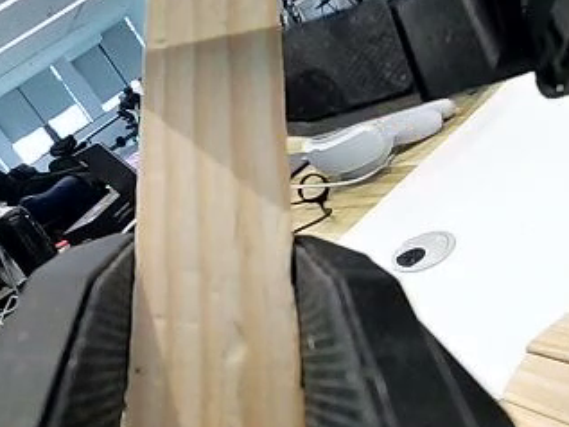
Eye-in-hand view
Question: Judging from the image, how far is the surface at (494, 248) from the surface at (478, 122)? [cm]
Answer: about 27.8 cm

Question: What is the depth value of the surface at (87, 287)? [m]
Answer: about 0.074 m

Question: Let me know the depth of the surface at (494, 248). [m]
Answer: about 0.460 m

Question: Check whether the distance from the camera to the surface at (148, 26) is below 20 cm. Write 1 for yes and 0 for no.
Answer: 1

